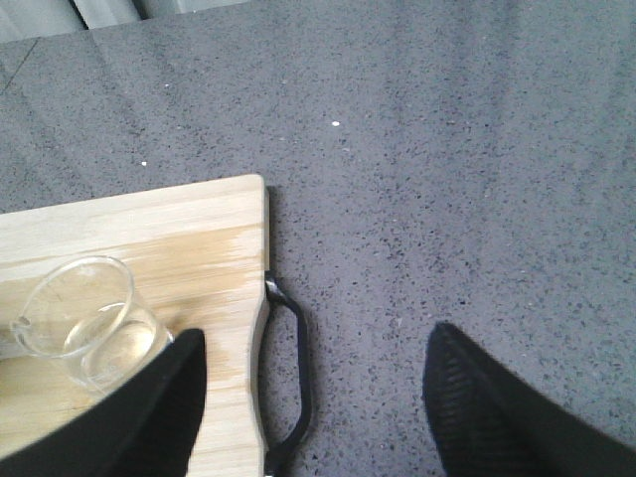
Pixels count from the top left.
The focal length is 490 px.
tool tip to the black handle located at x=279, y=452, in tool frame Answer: left 1.8 cm / down 9.4 cm / forward 6.6 cm
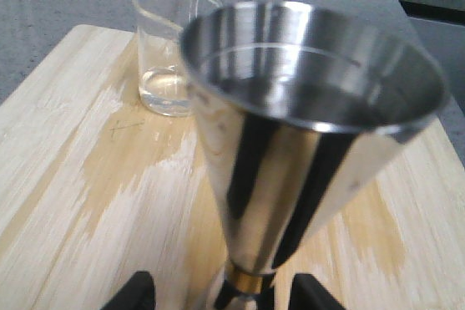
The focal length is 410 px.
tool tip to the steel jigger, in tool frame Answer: right 2.0 cm / up 5.7 cm / forward 0.0 cm
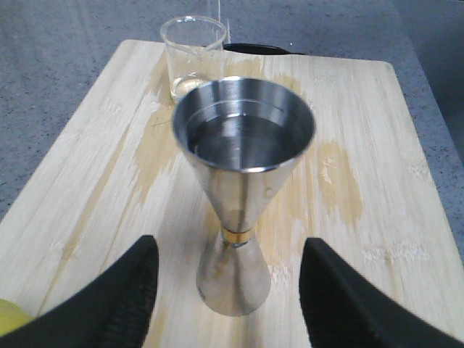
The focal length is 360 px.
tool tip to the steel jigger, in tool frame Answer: right 0.5 cm / up 3.3 cm / forward 3.9 cm
